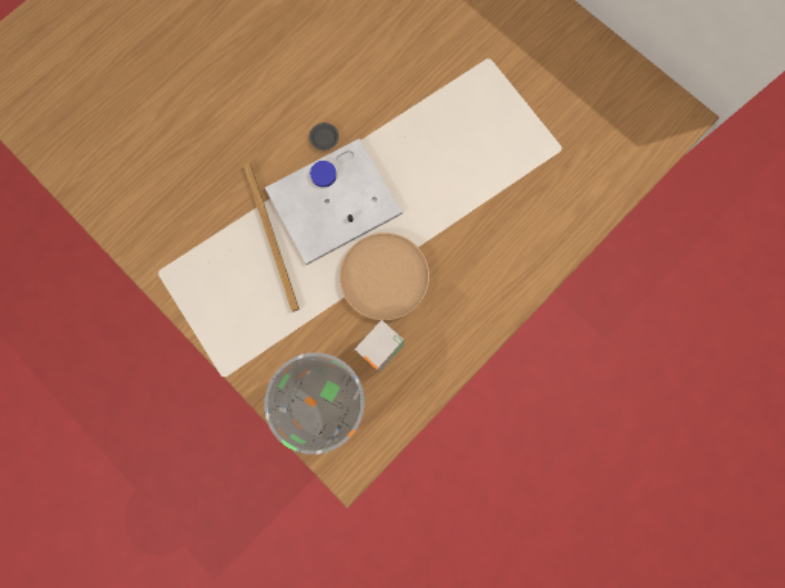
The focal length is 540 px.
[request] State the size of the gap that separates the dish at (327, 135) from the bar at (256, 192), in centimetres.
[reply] 10.9 cm.
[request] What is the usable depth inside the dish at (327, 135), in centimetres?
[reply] 0.7 cm.
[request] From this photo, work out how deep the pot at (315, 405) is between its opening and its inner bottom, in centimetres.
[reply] 11.5 cm.
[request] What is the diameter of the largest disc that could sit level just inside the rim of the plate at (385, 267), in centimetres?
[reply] 14.1 cm.
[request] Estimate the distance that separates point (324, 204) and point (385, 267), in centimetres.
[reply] 14.8 cm.
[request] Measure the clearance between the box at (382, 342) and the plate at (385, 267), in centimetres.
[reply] 1.0 cm.
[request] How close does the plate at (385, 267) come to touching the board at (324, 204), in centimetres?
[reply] 1.0 cm.
